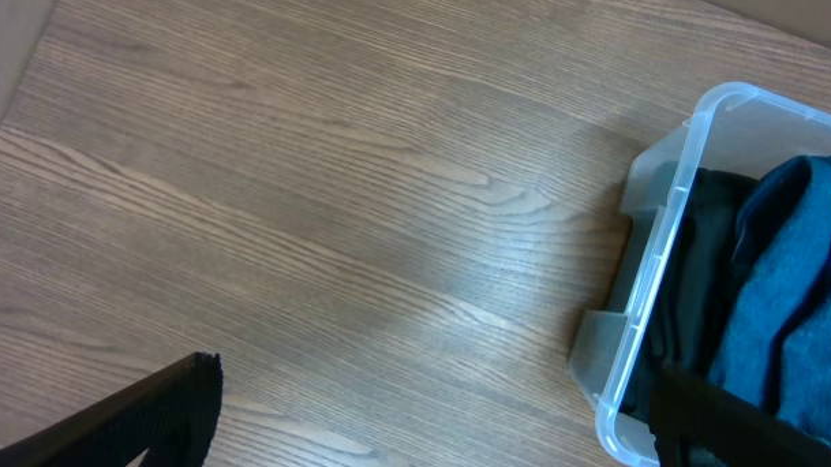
I'd like the distance from the camera to the black garment located at (x=691, y=309). (in centimetres) 32 cm
Say how far the tool tip is from the container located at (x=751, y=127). (in centimetres) 37 cm
Right or left: which way to slide the gripper toward the black garment located at (x=691, y=309)? right
